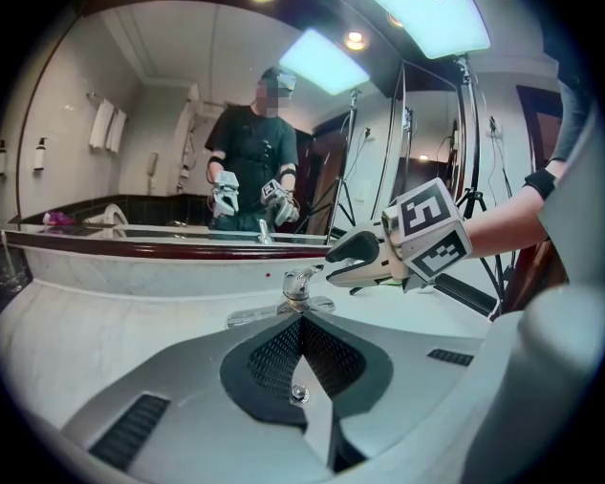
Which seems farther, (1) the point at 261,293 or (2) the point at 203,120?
(2) the point at 203,120

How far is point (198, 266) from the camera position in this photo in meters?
0.258

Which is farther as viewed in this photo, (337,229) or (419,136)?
(337,229)

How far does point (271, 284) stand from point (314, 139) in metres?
1.876

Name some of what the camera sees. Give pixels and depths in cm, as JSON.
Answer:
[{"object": "faucet", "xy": [298, 284], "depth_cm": 26.7}]

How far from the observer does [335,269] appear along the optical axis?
0.481 meters

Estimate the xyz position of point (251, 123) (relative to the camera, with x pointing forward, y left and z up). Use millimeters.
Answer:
(641, 282, 664)

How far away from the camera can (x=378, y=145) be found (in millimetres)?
842

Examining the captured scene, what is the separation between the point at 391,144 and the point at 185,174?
211.0cm

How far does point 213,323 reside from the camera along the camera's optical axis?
0.759ft

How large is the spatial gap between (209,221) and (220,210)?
1.167 feet

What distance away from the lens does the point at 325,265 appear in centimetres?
44.7

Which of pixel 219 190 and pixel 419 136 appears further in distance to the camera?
pixel 419 136

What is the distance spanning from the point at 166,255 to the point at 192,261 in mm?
53

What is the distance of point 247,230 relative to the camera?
83.6 centimetres

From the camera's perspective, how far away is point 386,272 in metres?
0.162

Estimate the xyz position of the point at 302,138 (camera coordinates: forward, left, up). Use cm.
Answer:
(157.9, -0.3, 130.2)

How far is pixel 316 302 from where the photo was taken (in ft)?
1.213
